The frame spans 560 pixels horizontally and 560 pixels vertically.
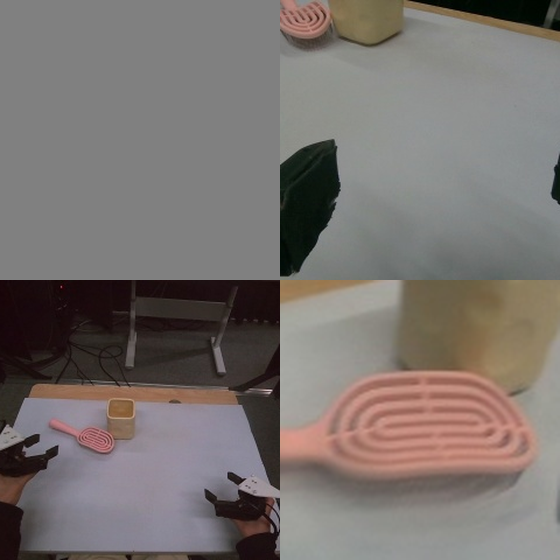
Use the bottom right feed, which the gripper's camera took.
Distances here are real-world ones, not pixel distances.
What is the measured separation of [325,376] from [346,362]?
0.071 feet

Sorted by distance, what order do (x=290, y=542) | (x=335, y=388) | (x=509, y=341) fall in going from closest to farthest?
(x=290, y=542)
(x=509, y=341)
(x=335, y=388)

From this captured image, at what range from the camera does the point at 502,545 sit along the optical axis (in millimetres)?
262

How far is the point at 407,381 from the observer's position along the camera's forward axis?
291 mm

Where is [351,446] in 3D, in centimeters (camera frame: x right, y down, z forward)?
(-3.6, 1.4, 25.8)

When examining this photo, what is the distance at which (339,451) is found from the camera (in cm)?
25.7

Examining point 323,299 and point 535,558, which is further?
point 323,299

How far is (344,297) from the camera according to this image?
417 millimetres

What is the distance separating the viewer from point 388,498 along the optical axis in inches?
10.74

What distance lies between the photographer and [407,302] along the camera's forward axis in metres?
0.32

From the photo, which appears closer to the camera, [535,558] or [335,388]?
[535,558]

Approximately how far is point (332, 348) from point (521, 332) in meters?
0.14

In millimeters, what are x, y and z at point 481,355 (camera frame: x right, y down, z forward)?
(34, -36, 297)

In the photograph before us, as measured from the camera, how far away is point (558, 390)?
0.36 meters

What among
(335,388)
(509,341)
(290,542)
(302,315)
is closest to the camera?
(290,542)

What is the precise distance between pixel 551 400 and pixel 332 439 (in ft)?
0.54

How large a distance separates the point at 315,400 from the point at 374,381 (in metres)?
0.06

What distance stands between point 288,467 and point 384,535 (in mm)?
67

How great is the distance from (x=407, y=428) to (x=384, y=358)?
108 millimetres

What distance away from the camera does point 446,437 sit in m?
0.27

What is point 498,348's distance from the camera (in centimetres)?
29.7

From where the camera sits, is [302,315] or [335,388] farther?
[302,315]

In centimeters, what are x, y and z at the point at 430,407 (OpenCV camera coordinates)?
(0.5, -0.7, 28.2)
